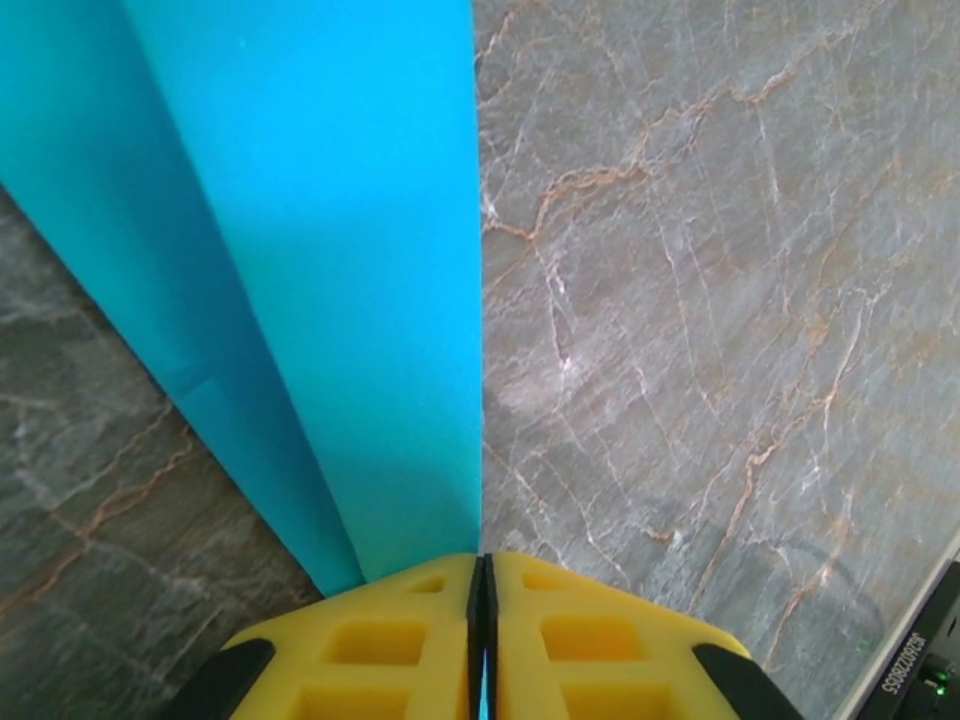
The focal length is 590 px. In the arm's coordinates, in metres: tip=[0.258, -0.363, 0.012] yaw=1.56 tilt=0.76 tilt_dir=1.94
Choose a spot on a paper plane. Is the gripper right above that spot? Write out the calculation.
Paper plane: at (345, 270)
Spot straight below the gripper: (474, 576)
Offset right in the picture ≈ -0.021 m
Offset up in the picture ≈ 0.050 m
Picture right, in the arm's axes = (cos(yaw), sin(yaw)) = (cos(1.56), sin(1.56)) = (0.011, 1.000)
Picture up, in the arm's axes = (-sin(yaw), cos(yaw)) = (-1.000, 0.011)
Move = offset right * picture right + offset up * picture up = -0.021 * (0.011, 1.000) + 0.050 * (-1.000, 0.011) = (-0.050, -0.020) m
Target = tip + move = (0.258, -0.363) + (-0.050, -0.020) = (0.208, -0.383) m
Distance to move = sqrt((-0.050)^2 + (-0.020)^2) = 0.054 m
Lined up (within 0.02 m)? 0.054 >= 0.02, so no
